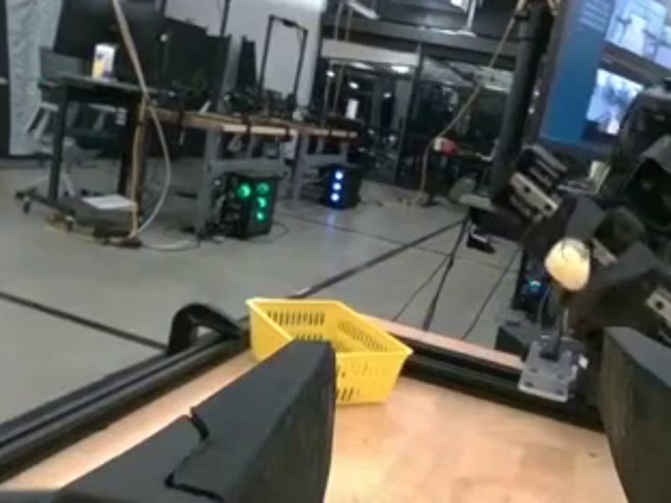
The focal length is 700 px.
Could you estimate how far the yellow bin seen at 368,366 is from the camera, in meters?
around 0.6 metres
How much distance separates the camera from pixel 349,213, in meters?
around 5.8 metres
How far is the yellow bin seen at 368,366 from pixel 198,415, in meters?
around 0.6 metres
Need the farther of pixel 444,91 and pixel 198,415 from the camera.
pixel 444,91
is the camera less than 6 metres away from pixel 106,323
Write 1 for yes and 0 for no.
1
